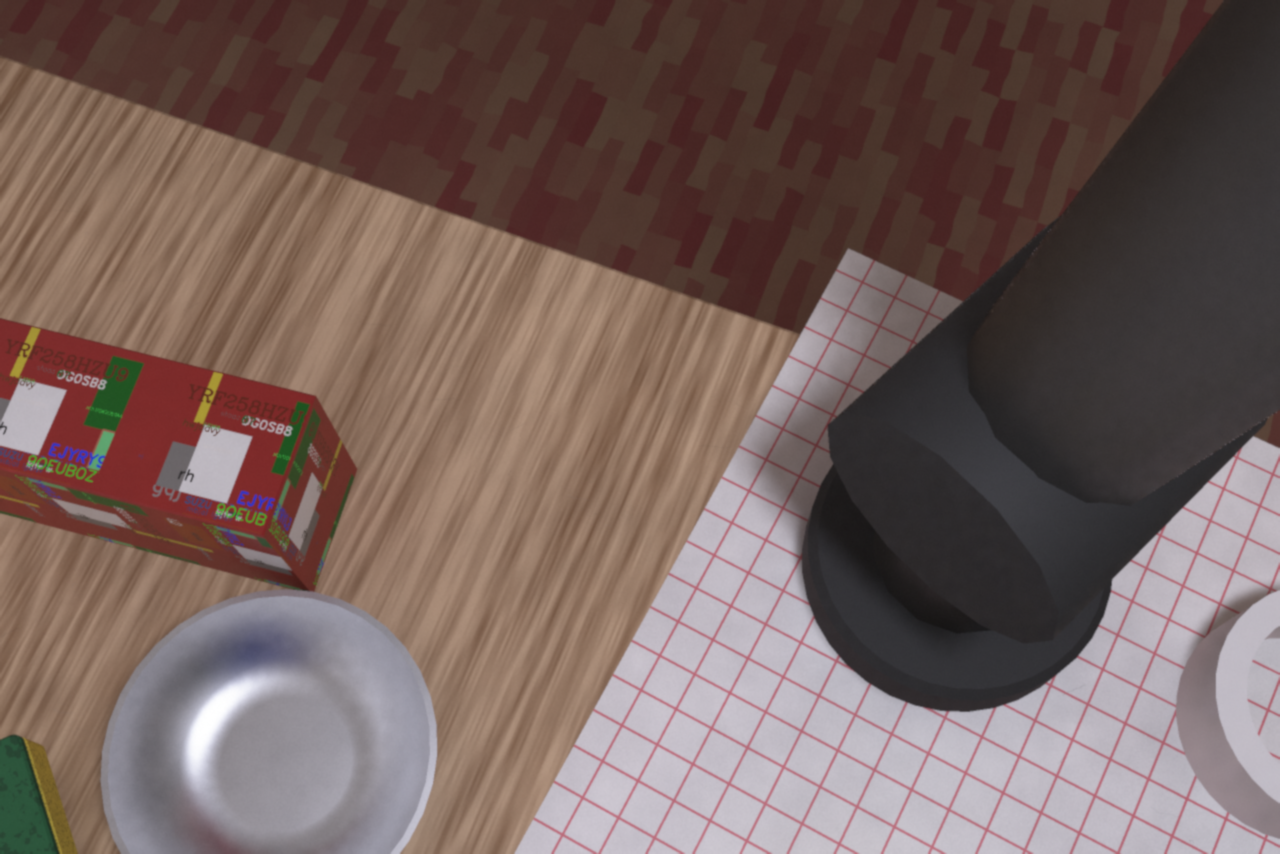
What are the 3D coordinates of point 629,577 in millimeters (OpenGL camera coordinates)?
(-5, -69, -660)

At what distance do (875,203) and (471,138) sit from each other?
473 millimetres

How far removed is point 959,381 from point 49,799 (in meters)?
0.42

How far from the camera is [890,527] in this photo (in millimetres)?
513

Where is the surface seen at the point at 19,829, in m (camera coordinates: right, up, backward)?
(-0.254, -0.165, -0.594)

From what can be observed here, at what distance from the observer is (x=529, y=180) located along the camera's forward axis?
5.468 ft

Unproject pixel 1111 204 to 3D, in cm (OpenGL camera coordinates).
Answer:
(10.9, 5.1, -33.5)

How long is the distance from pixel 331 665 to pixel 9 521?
17.1 cm

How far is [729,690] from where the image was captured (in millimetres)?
640

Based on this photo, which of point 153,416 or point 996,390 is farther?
point 153,416

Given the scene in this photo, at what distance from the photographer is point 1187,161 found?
0.971 feet

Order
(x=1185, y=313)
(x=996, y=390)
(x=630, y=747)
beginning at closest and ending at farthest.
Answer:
1. (x=1185, y=313)
2. (x=996, y=390)
3. (x=630, y=747)

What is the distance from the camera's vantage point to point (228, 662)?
63.5cm

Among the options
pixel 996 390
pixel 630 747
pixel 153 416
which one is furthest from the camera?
pixel 630 747

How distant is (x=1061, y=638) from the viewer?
61.2cm

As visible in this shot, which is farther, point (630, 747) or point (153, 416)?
point (630, 747)

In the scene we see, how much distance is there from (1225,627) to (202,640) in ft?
1.44

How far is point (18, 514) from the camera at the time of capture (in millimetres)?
664

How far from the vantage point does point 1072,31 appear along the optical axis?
1.74 metres

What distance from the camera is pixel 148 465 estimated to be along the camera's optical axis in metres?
0.58

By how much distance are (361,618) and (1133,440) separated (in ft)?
1.15

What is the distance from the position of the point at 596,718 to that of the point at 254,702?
0.15 m
